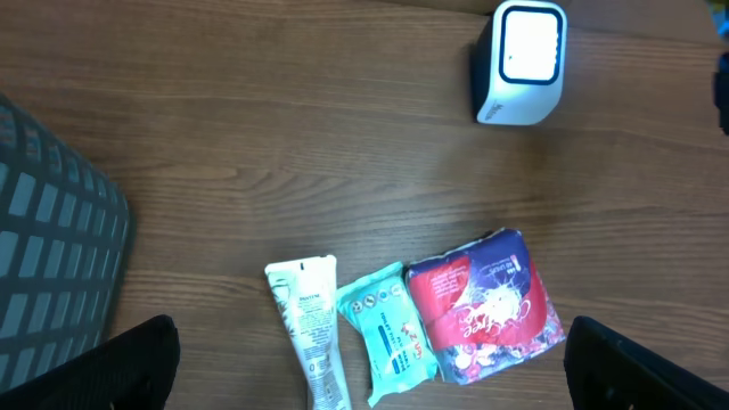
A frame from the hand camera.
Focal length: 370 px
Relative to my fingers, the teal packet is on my right.
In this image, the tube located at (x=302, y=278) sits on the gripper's left.
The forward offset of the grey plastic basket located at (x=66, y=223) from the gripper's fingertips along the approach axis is 16 cm.
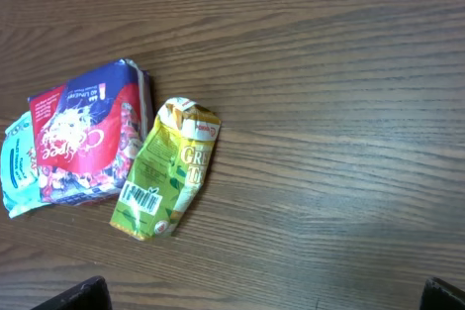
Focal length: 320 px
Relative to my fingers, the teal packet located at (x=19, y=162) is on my left.
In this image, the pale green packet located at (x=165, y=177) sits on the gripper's left.
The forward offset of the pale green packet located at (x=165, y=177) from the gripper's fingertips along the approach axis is 20 cm.
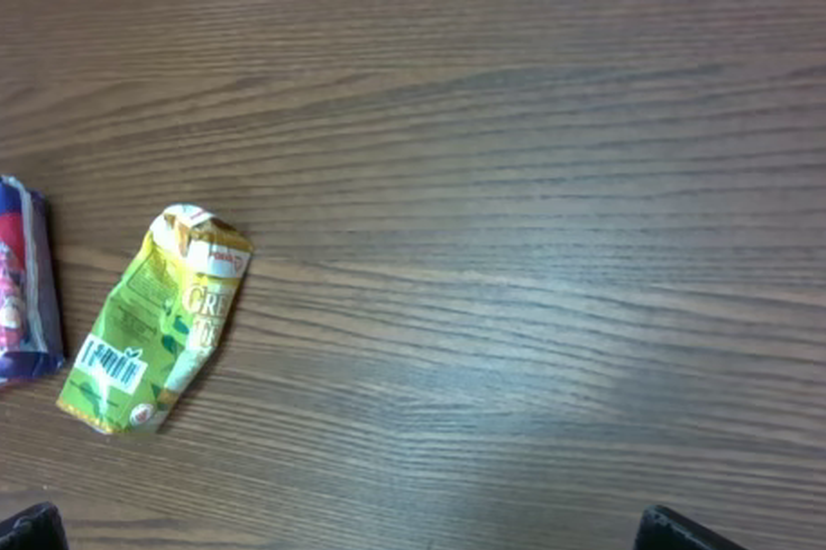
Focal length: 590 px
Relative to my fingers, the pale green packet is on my left.
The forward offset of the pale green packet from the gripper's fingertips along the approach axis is 22 cm.
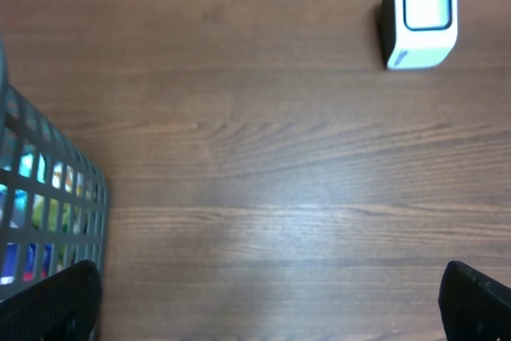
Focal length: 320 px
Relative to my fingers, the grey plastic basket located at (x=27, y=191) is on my left.
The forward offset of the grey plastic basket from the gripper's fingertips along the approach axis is 13 cm.
